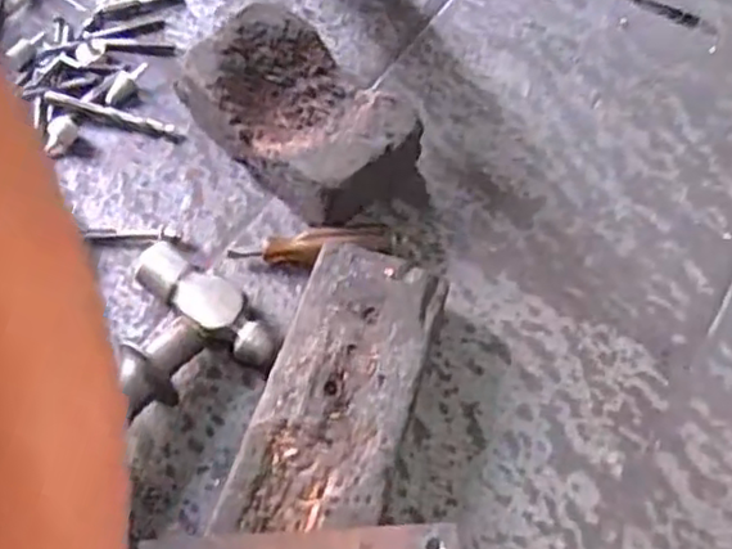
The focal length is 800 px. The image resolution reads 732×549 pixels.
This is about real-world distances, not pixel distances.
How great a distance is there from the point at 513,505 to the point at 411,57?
0.360m

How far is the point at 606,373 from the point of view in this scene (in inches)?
21.79

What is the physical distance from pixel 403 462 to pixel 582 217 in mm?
223

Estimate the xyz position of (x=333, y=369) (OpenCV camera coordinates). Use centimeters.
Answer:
(-2.2, 5.6, 49.4)

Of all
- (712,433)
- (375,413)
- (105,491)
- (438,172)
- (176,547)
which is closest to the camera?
(105,491)

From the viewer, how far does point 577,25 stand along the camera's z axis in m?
0.694

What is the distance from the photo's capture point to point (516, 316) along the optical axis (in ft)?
1.853

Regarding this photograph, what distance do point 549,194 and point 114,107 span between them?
0.340 metres

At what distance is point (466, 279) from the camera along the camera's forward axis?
0.571m

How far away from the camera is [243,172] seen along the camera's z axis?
592 millimetres

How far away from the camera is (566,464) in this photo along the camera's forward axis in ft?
1.722

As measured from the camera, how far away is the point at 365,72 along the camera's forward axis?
646 mm

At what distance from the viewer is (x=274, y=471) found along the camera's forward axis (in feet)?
1.523

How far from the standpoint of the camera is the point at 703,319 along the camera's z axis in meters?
0.578

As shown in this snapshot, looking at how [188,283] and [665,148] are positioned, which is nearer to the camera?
[188,283]

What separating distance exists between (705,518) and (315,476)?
23.6 centimetres

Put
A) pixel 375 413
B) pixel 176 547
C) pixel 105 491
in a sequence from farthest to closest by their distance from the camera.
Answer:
pixel 375 413 > pixel 176 547 > pixel 105 491

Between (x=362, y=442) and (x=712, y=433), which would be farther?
(x=712, y=433)

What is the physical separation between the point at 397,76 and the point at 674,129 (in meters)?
0.220

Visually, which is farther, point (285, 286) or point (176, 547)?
point (285, 286)

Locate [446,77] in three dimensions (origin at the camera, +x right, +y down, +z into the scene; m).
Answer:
(0.064, -0.161, 0.649)

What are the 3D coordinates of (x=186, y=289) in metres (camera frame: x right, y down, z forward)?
(-0.117, 0.009, 0.510)
